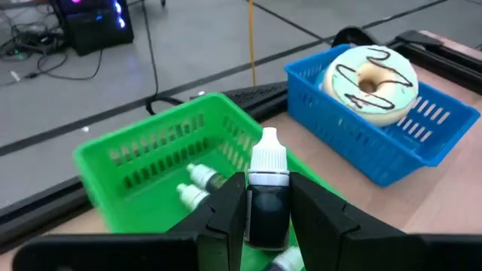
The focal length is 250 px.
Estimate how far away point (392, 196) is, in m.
0.216
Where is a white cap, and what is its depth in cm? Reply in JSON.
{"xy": [266, 169], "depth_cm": 9.6}
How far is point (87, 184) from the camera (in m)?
0.131
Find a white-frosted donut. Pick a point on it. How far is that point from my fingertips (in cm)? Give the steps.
Where the fingertips would meet: pixel (265, 180), depth ≈ 11.0 cm
White-frosted donut: pixel (370, 74), depth ≈ 22.6 cm
Ahead = object depth − fingertip depth = 22.6 − 11.0 = 11.6 cm
Right of the fingertips ≈ 10.9 cm
Down from the fingertips ≈ -7.9 cm
Straight-line distance = √(ahead² + right² + down²) = √(11.6² + 10.9² + (-7.9)²) = 17.8 cm
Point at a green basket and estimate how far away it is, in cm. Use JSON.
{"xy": [163, 150], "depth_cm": 18.9}
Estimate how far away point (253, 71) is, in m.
1.721
